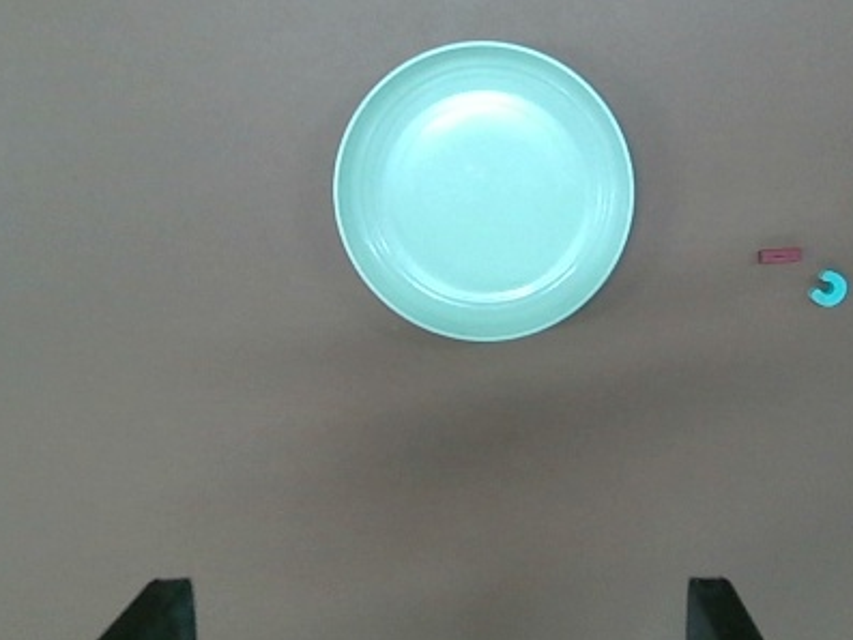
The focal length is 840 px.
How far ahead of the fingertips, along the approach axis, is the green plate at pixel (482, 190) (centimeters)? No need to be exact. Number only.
41
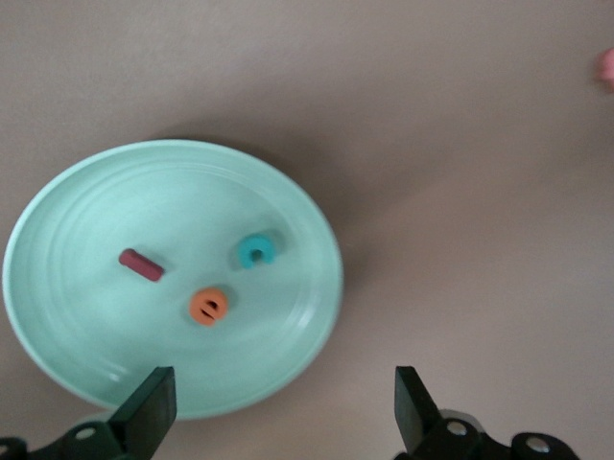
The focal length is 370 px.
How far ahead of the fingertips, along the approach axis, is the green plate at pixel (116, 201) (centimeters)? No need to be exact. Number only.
6
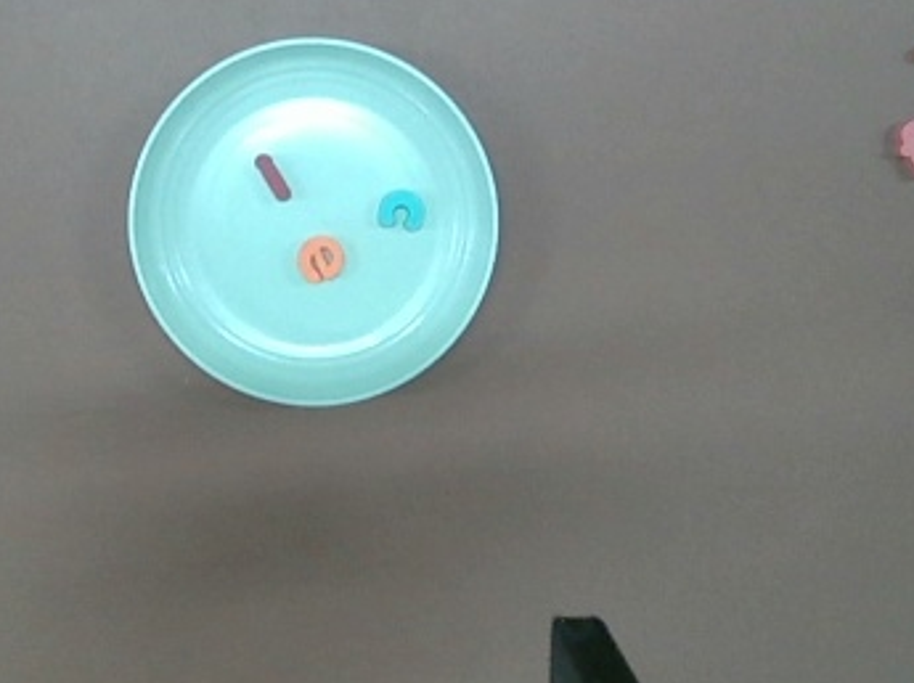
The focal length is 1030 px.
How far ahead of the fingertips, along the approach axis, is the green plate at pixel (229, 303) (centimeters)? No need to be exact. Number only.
41
